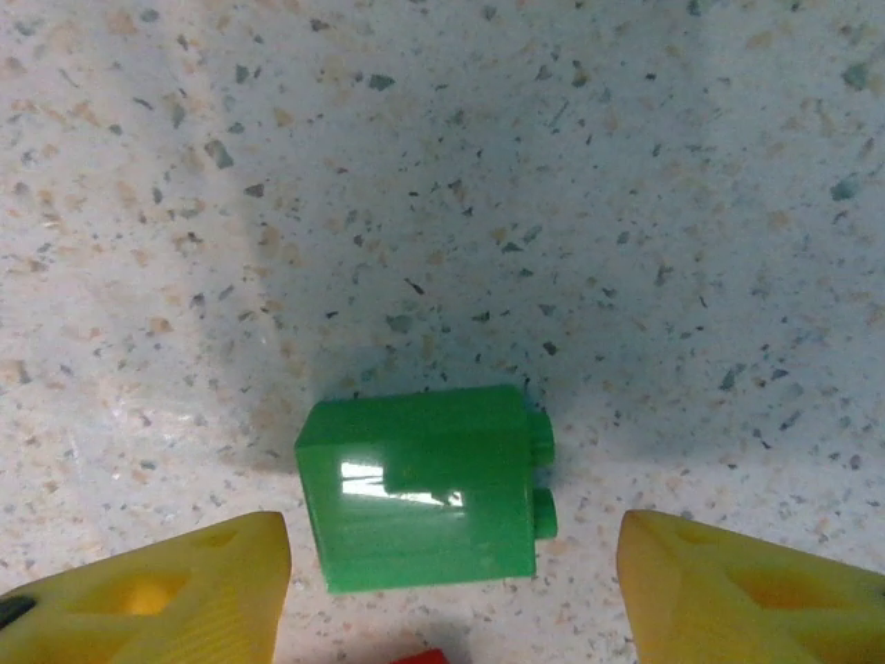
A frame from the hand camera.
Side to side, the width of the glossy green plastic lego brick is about 0.038 m.
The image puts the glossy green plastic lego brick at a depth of 0.090 m.
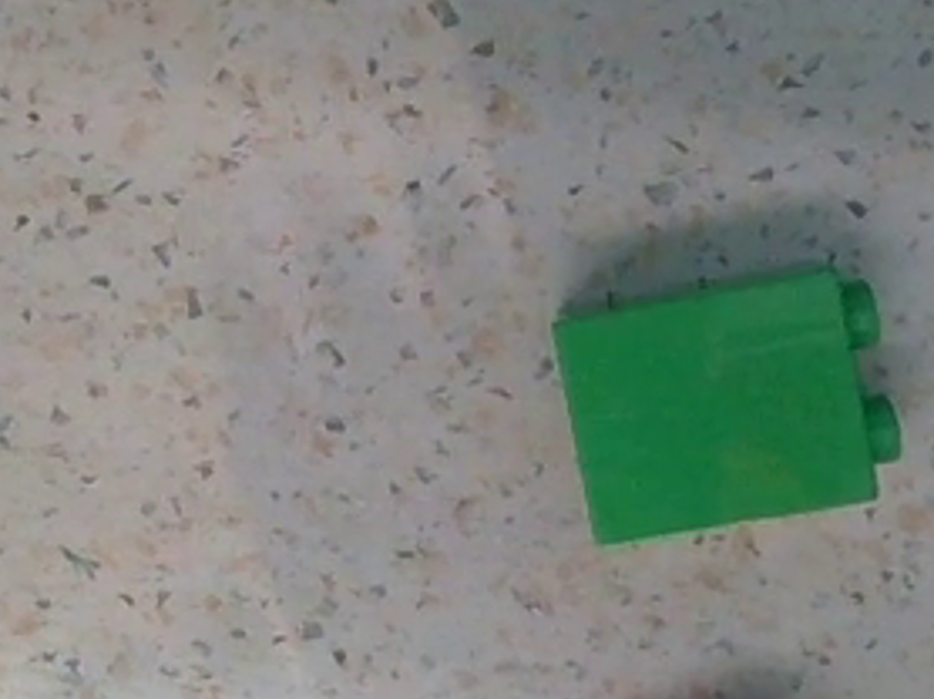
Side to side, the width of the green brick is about 0.038 m.
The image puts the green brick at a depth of 0.174 m.
